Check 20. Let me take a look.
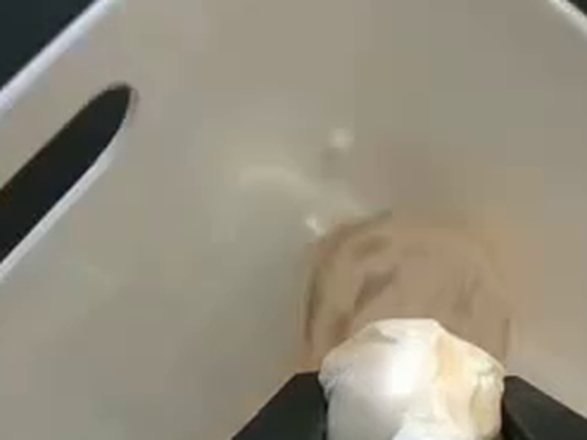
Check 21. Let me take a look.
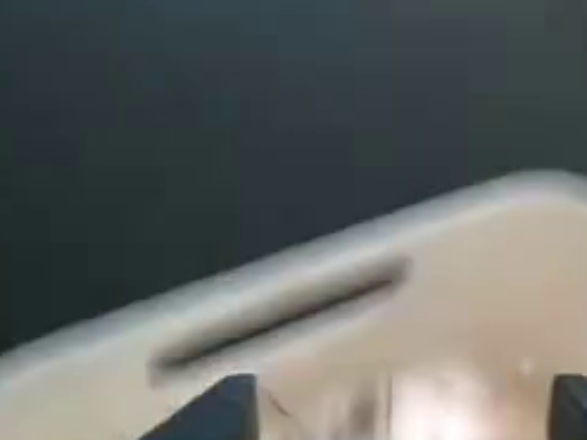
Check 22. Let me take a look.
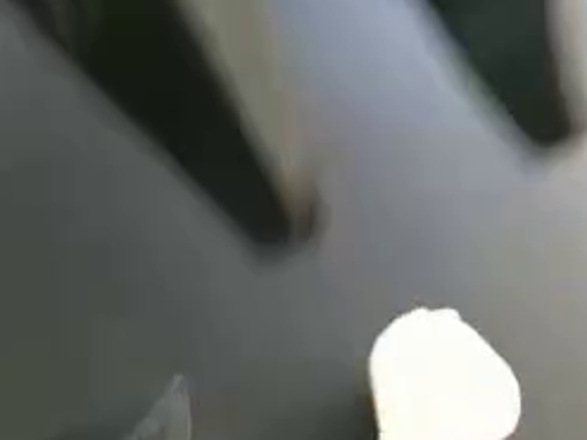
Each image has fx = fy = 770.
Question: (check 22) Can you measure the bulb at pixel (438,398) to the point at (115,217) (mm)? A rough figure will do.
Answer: about 87 millimeters

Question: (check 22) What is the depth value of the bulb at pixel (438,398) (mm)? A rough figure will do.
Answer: about 163 millimeters

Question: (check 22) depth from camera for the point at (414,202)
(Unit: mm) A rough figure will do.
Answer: about 212 millimeters

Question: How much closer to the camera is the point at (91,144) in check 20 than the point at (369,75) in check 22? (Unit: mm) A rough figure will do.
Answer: 56 millimeters

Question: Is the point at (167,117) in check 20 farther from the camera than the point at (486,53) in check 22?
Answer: yes

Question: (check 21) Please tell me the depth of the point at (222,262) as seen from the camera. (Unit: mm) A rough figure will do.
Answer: about 229 millimeters

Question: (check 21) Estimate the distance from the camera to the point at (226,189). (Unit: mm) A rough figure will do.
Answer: about 241 millimeters

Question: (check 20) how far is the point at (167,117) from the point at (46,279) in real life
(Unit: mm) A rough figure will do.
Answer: about 46 millimeters

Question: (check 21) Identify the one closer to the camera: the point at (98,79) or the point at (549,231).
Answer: the point at (549,231)

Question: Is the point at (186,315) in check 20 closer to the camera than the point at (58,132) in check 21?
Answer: yes

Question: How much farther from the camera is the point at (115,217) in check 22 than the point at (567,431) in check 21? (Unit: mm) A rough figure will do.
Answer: 92 millimeters

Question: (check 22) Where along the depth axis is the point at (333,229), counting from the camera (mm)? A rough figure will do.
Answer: about 200 millimeters

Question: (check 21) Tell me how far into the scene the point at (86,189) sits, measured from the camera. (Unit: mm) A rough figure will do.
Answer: about 236 millimeters

